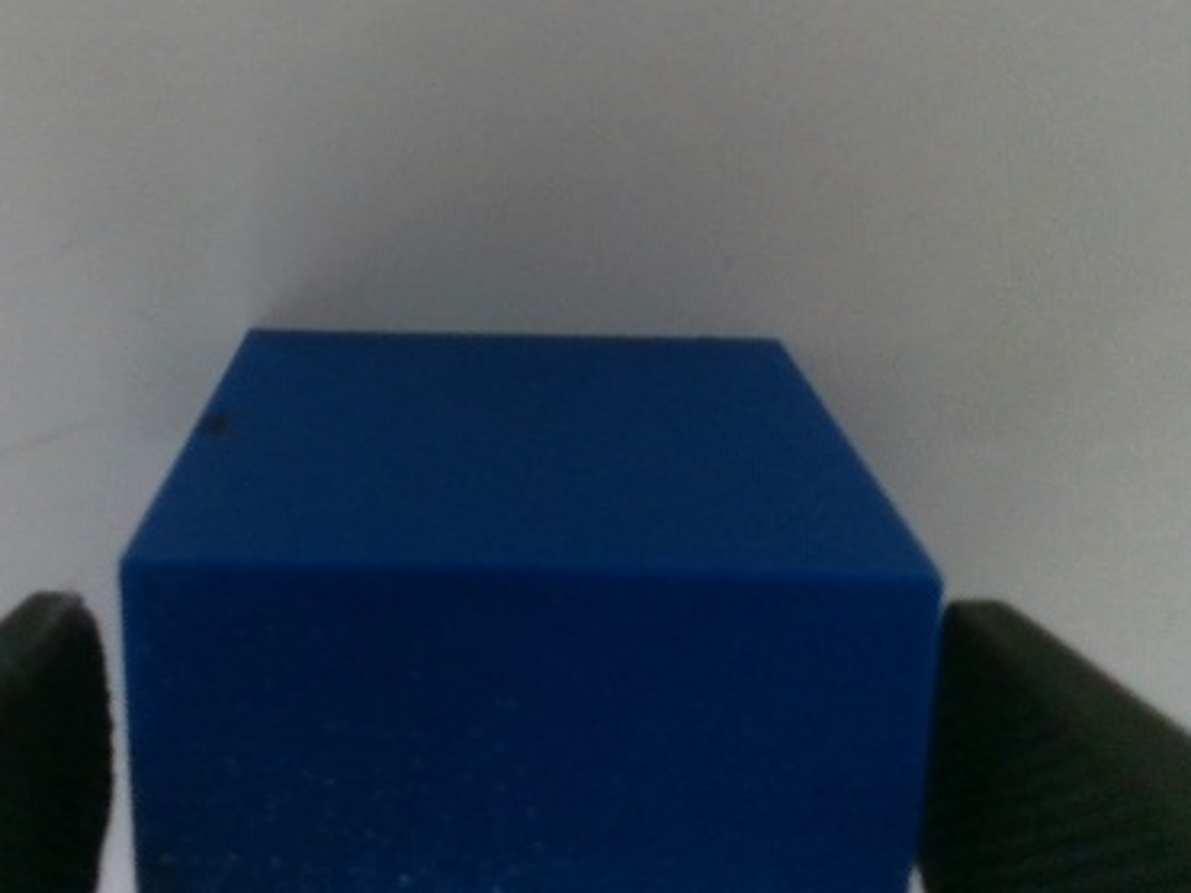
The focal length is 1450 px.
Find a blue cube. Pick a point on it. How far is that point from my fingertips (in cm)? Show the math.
Where the fingertips would meet: pixel (518, 698), depth ≈ 11.9 cm
Blue cube: pixel (534, 589), depth ≈ 9.4 cm
Forward = object depth - fingertip depth = 9.4 - 11.9 = -2.5 cm
Right of the fingertips ≈ 0.0 cm
Down from the fingertips ≈ -1.4 cm
Distance = √(forward² + right² + down²) = √((-2.5)² + 0.0² + (-1.4)²) = 2.9 cm
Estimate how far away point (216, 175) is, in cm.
14.9
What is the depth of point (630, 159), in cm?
14.7
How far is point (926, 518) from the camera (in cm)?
15.6
